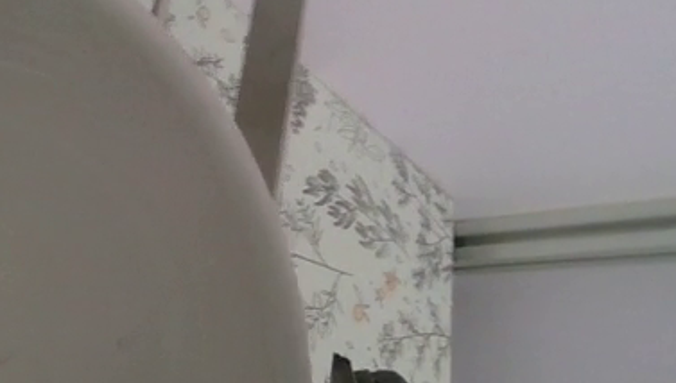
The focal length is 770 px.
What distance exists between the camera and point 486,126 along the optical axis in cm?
42.6

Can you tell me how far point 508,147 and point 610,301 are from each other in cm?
12.6

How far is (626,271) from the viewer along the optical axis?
1.650 ft

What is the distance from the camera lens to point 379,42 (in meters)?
0.359

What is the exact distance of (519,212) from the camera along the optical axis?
1.743ft

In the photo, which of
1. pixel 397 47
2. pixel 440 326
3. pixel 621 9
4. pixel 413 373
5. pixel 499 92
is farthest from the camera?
pixel 440 326

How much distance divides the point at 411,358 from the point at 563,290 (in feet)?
0.420

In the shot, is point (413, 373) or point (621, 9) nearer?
point (621, 9)

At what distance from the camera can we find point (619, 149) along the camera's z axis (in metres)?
0.436

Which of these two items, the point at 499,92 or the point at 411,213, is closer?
the point at 499,92

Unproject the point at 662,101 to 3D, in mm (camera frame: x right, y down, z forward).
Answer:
(145, -42, 387)

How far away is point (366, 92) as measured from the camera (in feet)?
1.317

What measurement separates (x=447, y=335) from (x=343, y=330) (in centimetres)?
12.3

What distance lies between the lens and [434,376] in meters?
0.461

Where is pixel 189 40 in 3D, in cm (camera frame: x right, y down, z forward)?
(-6.1, -6.2, 30.6)

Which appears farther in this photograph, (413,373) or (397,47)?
(413,373)

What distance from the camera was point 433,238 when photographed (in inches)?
19.10

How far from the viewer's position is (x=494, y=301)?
1.754 feet

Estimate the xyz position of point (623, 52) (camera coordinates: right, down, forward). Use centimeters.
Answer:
(11.8, -5.9, 35.3)

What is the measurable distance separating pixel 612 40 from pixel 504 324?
23.4 cm

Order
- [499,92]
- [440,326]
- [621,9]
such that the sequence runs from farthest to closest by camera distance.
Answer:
[440,326] > [499,92] > [621,9]

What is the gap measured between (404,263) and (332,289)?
8.1 centimetres

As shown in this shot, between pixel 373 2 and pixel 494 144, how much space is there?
0.141m
